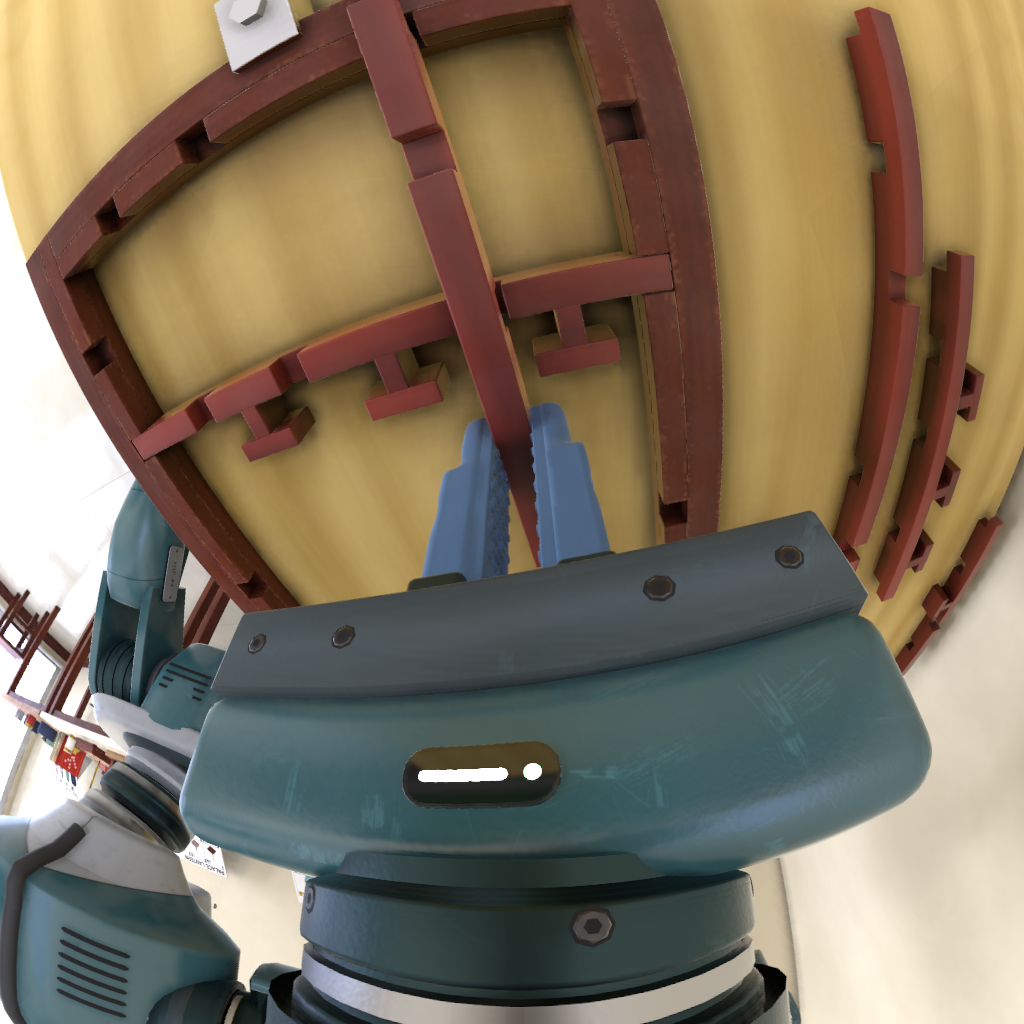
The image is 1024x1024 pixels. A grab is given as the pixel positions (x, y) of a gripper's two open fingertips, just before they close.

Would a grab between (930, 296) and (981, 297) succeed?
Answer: No

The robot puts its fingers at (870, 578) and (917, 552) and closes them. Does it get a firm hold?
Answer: No

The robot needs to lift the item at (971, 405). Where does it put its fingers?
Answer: [[901, 459], [959, 440]]

